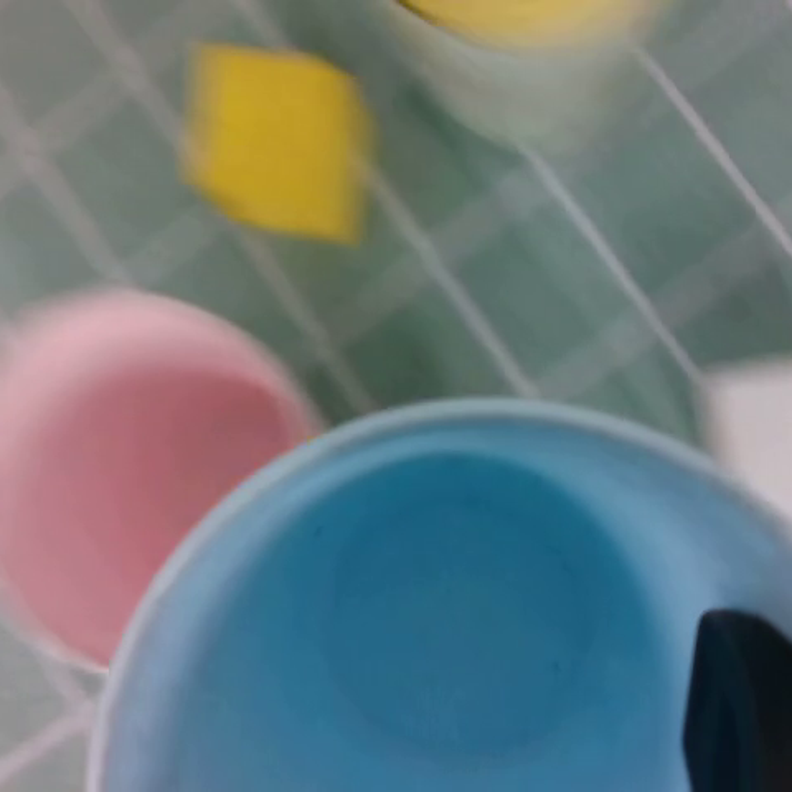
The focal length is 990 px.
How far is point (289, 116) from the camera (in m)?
0.27
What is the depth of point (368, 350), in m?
0.30
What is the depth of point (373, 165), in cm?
30.4
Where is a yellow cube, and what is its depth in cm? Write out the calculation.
Position in the image: (278, 131)
Edges: (267, 229), (287, 53)
Apparent size = sqrt((287 - 267)^2 + (229 - 53)^2) = 177 px
Physical size ≈ 4.6 cm
Depth = focal length * physical size / apparent size = 990 * 4.6 / 177 = 25.7 cm
